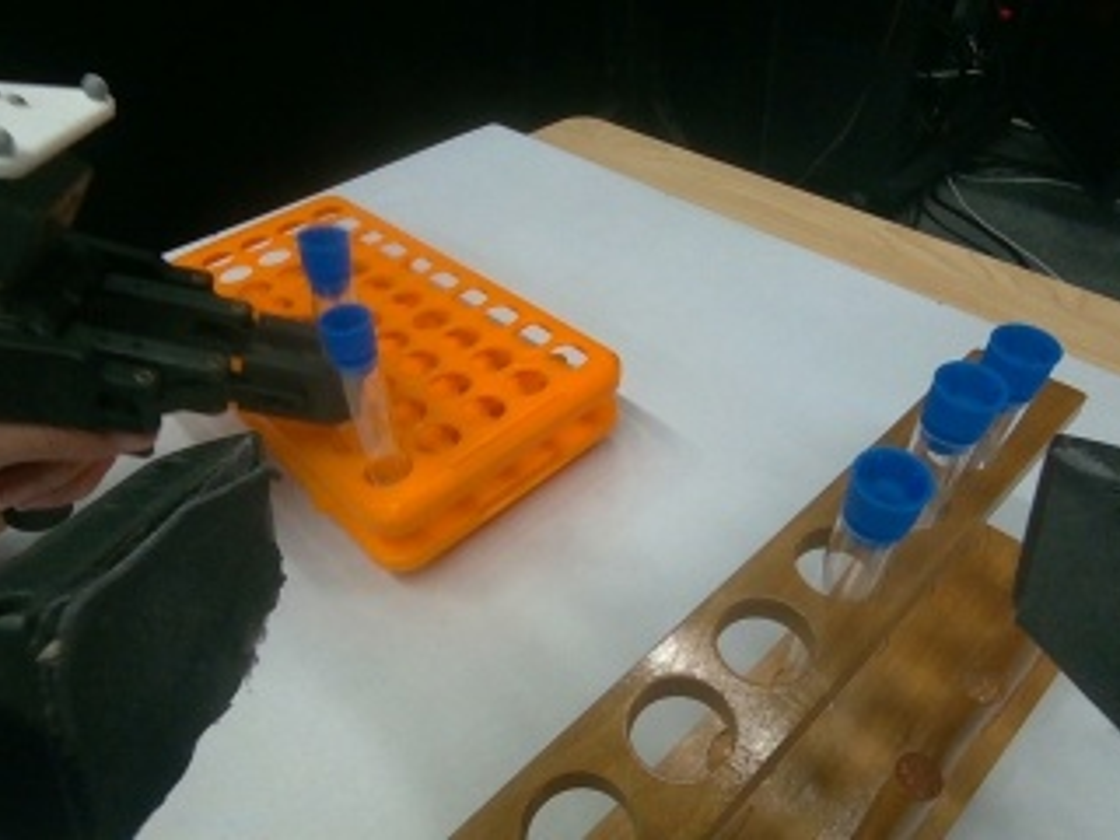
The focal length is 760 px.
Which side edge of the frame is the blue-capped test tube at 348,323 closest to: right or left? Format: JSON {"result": "left"}
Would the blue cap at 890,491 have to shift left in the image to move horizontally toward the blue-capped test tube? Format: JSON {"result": "yes"}
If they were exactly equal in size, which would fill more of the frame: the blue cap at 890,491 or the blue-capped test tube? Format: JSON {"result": "the blue cap"}
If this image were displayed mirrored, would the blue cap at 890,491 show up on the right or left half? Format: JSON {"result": "left"}
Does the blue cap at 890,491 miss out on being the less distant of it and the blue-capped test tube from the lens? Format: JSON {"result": "no"}
